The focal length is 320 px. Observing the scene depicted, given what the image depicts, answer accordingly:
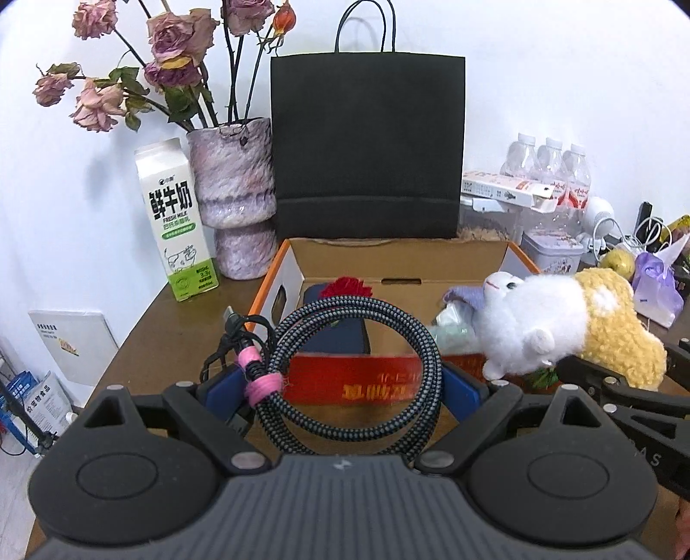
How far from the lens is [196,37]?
23.5 cm

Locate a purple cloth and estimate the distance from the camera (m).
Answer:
(466, 297), 0.354 m

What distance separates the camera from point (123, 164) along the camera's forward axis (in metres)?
0.48

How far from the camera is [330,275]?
0.47 m

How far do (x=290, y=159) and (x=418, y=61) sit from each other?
0.691 feet

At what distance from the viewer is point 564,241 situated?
44.2 cm

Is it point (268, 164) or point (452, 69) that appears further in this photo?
point (268, 164)

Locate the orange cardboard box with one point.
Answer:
(268,284)

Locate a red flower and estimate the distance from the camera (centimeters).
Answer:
[345,287], 33.9 centimeters

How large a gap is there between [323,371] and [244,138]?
29.7cm

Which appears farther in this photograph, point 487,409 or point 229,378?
point 229,378

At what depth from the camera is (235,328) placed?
5.61 inches

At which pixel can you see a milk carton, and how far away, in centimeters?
(177, 220), 39.2 centimeters

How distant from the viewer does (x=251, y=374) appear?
131mm

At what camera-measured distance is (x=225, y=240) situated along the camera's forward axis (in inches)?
17.95

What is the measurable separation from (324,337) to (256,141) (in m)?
0.27

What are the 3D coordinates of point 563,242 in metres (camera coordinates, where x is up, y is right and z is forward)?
(0.075, 0.366, 0.442)

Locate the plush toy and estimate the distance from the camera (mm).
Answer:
(539, 328), 139 mm

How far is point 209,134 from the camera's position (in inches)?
13.89

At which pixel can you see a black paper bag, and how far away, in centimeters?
(367, 142), 38.1 centimeters

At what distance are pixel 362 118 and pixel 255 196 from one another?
17.7cm

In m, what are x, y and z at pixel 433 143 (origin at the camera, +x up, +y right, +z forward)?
(0.184, 0.115, 0.372)

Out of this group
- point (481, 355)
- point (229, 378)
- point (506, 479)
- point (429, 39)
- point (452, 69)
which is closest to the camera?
point (506, 479)
